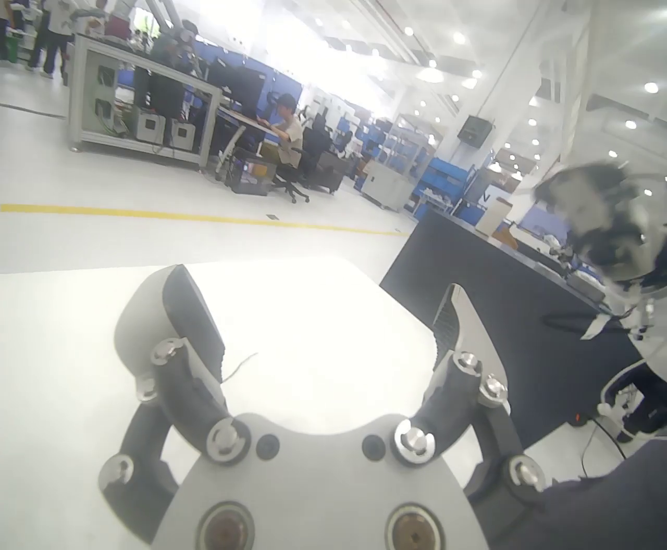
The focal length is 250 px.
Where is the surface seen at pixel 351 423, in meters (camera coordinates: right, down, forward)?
(0.039, 0.214, 0.352)

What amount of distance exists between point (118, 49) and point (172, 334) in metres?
3.049

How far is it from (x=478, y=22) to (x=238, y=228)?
7.264 m

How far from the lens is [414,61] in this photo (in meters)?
5.927

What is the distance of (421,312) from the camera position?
943 mm

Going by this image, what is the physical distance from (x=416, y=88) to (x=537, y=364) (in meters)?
7.642

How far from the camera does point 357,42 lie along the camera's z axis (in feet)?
19.331

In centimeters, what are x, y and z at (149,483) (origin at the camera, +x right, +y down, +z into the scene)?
(-4.6, 5.5, 6.1)

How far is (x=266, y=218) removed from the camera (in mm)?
2570

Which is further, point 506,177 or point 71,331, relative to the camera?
point 506,177

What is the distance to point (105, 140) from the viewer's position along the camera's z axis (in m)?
2.132

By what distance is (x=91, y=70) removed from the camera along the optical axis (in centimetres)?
184.4

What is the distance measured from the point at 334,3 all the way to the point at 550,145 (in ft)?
19.475

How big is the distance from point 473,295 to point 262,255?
149.3 cm

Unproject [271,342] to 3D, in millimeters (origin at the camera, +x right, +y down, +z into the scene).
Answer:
(-88, 115, 418)

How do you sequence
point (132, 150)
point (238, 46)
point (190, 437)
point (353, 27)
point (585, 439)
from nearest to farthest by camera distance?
point (190, 437), point (585, 439), point (132, 150), point (238, 46), point (353, 27)

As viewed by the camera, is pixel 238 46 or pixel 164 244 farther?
pixel 238 46

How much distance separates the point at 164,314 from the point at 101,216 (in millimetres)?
2003

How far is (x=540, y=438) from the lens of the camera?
2.287 ft

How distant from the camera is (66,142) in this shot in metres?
2.151

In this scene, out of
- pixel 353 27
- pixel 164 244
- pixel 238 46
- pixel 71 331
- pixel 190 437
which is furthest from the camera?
pixel 353 27

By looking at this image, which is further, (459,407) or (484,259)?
(484,259)

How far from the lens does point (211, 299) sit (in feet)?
1.445
